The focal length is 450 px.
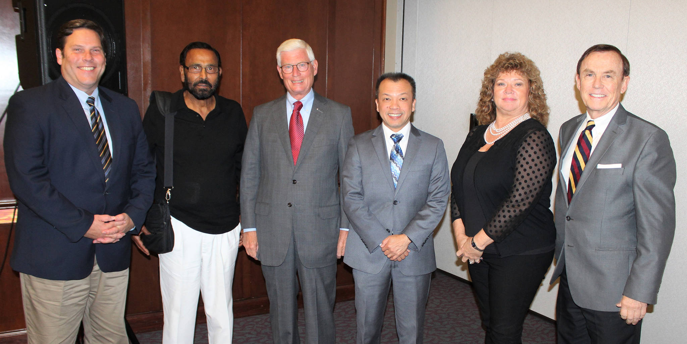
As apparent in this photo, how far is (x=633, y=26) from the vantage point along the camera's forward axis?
2.98m

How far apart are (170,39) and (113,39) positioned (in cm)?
63

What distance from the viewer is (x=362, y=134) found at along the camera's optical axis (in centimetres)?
256

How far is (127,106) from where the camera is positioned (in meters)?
2.46

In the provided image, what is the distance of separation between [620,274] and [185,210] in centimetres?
224

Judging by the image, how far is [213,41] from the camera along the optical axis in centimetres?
350

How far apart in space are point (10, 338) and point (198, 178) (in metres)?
1.95

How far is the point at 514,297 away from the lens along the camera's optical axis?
7.04 feet

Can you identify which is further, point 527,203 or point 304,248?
point 304,248

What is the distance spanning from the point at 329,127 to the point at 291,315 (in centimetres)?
114

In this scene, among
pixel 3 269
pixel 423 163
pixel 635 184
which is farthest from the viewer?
pixel 3 269

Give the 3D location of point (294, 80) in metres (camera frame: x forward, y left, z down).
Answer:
(2.61, 0.29, -0.53)

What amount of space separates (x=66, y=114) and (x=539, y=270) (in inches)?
93.9

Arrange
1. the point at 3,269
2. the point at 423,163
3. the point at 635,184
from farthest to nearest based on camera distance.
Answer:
the point at 3,269
the point at 423,163
the point at 635,184

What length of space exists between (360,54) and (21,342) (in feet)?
11.2

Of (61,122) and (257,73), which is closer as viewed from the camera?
(61,122)

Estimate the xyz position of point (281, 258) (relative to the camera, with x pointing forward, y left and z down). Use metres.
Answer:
(2.61, 0.36, 0.50)

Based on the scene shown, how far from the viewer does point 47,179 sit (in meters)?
2.09

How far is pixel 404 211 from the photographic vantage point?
7.89 feet

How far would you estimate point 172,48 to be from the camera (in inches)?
133

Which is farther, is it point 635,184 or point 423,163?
point 423,163

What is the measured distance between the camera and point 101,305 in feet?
7.78

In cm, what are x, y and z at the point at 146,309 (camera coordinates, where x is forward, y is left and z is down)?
(349, 153, 107)
